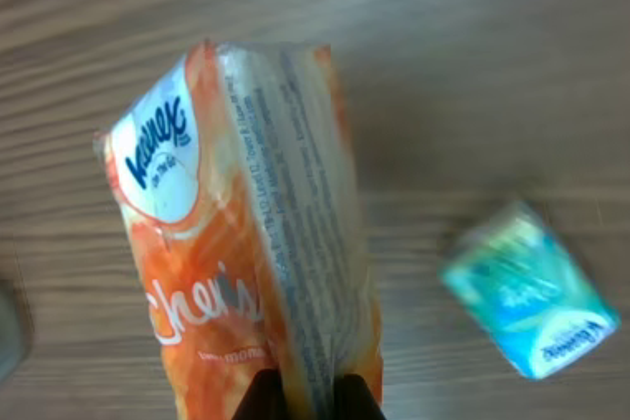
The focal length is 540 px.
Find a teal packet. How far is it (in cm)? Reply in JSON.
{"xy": [513, 275], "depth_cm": 24.6}
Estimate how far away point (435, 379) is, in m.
0.29
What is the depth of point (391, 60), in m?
0.26
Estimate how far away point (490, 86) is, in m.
0.26
